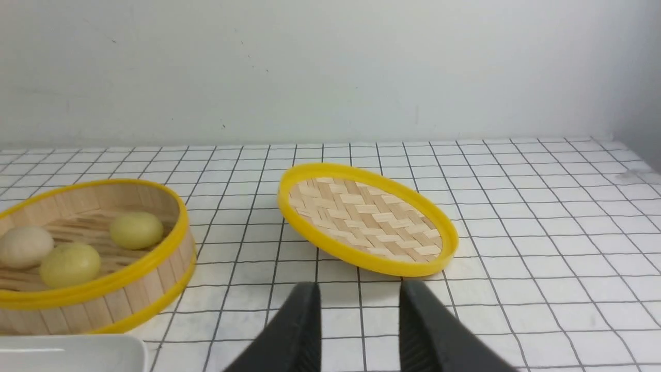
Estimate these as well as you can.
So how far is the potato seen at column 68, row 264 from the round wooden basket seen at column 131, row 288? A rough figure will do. 0.07 m
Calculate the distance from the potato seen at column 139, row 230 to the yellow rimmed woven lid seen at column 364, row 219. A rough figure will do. 0.26 m
